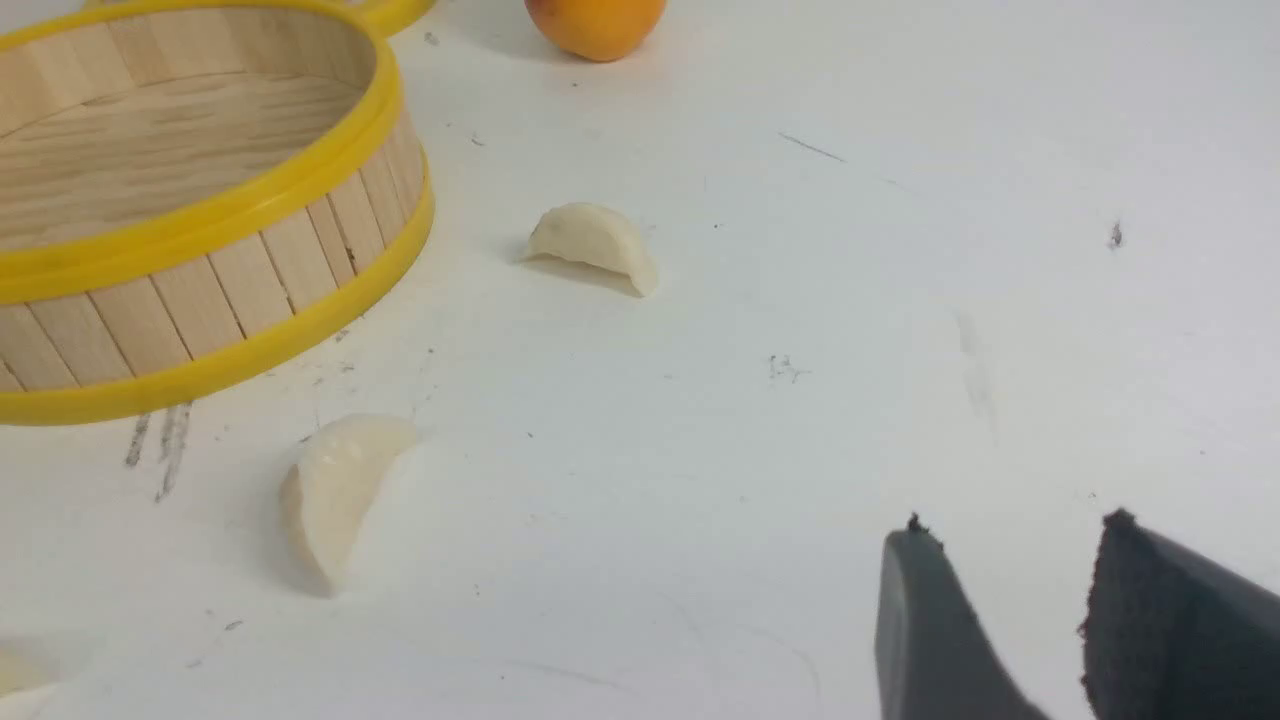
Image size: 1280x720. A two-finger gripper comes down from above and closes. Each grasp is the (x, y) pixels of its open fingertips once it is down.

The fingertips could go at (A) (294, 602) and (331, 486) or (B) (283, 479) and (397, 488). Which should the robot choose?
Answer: B

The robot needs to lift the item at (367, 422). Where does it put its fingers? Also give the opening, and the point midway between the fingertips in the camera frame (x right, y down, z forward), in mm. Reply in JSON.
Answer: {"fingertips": [[236, 493], [435, 492]], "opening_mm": 63, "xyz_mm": [-100, 36, 282]}

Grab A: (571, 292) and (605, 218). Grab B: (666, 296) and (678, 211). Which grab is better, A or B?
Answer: A

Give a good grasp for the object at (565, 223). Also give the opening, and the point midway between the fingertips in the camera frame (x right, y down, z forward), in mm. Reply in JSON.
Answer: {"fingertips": [[573, 298], [648, 217]], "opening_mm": 60, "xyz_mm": [-18, -49, 364]}

